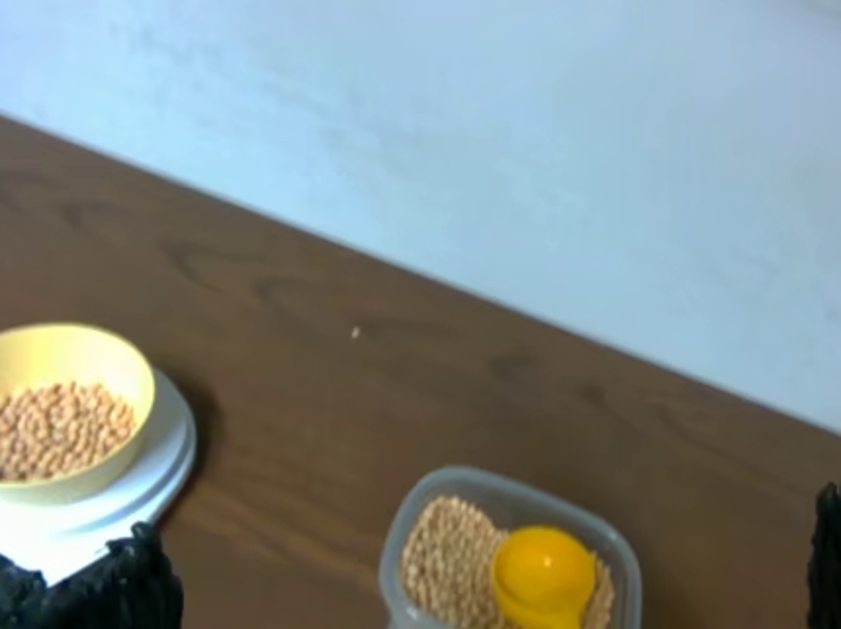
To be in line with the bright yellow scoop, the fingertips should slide 42 millimeters to the right.
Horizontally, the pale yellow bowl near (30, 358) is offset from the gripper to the left.
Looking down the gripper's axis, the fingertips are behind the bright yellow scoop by 233 millimeters.
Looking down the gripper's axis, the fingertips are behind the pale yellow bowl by 292 millimeters.
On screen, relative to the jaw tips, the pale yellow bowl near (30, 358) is higher.
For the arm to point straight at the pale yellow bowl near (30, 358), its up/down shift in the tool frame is 103 millimeters down.
